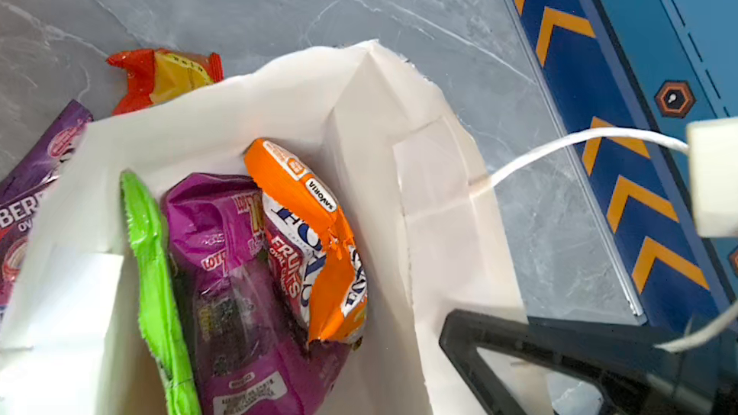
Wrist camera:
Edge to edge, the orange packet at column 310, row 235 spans 44 mm.
